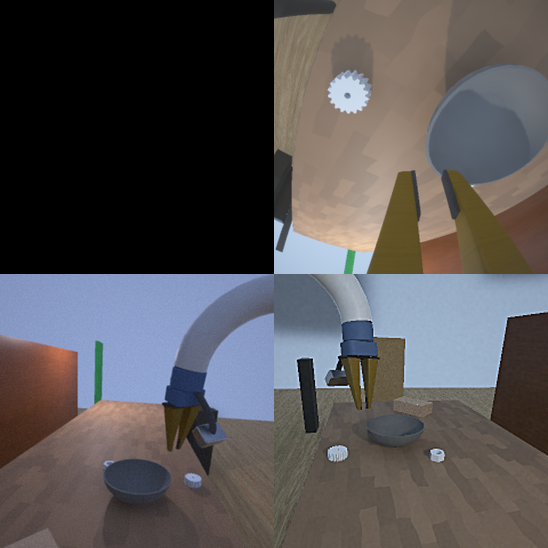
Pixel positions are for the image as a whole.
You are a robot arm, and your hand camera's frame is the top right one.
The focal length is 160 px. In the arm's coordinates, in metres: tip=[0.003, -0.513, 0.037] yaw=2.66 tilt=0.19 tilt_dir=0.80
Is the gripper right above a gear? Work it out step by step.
Gear: pixel (351, 88)
Where the gripper would land: (417, 93)
Error right in the picture ~ -0.068 m
Error up in the picture ~ 0.013 m
Picture right, in the arm's axes = (cos(yaw), sin(yaw)) = (cos(2.66), sin(2.66)) = (-0.886, 0.463)
Picture up, in the arm's axes = (-sin(yaw), cos(yaw)) = (-0.463, -0.886)
Move = error right * picture right + error up * picture up = -0.068 * (-0.886, 0.463) + 0.013 * (-0.463, -0.886) = (0.054, -0.043) m
Goal = tip + move = (0.003, -0.513) + (0.054, -0.043) = (0.057, -0.556) m
Distance to move = sqrt(0.054**2 + (-0.043)**2) = 0.069 m
Lined up (within 0.02 m)? 0.069 >= 0.02, so no
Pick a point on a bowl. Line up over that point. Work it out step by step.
Bowl: pixel (491, 123)
Where the gripper would land: (417, 93)
Error right in the picture ~ 0.103 m
Error up in the picture ~ -0.030 m
Picture right, in the arm's axes = (cos(yaw), sin(yaw)) = (cos(2.66), sin(2.66)) = (-0.886, 0.463)
Picture up, in the arm's axes = (-sin(yaw), cos(yaw)) = (-0.463, -0.886)
Move = error right * picture right + error up * picture up = 0.103 * (-0.886, 0.463) + (-0.030) * (-0.463, -0.886) = (-0.077, 0.074) m
Goal = tip + move = (0.003, -0.513) + (-0.077, 0.074) = (-0.074, -0.439) m
Distance to move = sqrt((-0.077)**2 + 0.074**2) = 0.107 m
Already lined up (within 0.02 m)? 0.107 >= 0.02, so no
